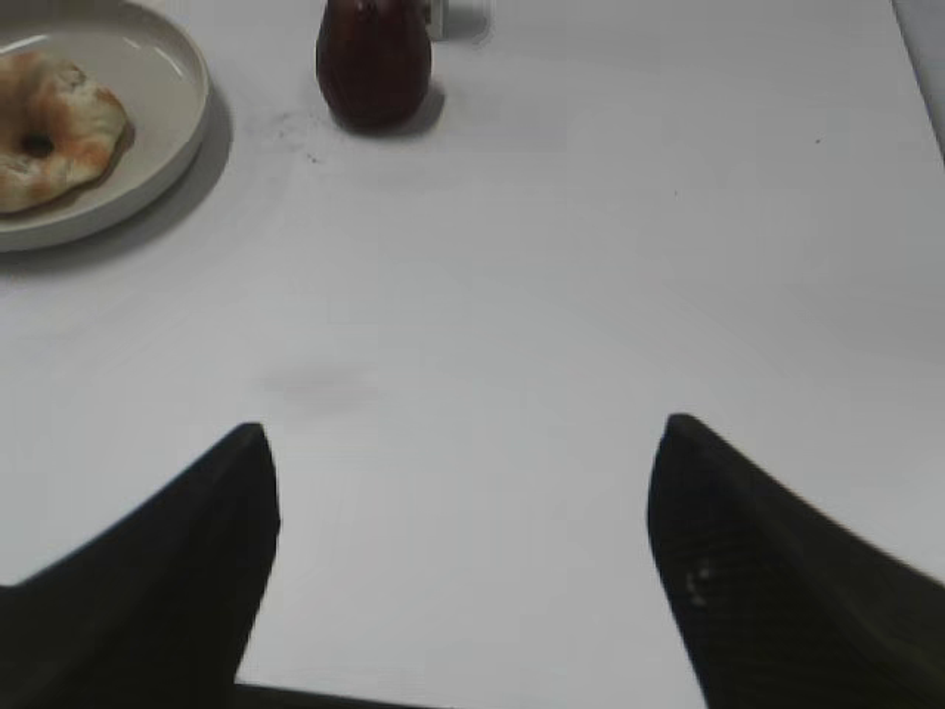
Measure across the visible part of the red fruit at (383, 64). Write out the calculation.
Actual size ≈ 7.2 cm
Edge pixels: (316, 64), (430, 64)
Size in the image = 430 - 316 = 114 px
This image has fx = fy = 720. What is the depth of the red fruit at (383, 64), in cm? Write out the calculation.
Distance from the camera = focal length · actual size / size in the image = 720 · 7.2 / 114 = 45.5 cm
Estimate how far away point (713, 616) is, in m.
0.097
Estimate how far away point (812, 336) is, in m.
0.416
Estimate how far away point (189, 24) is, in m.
0.583
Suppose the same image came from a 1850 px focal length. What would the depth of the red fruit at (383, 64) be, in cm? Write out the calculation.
Distance from the camera = focal length · actual size / size in the image = 1850 · 7.2 / 114 = 116.8 cm
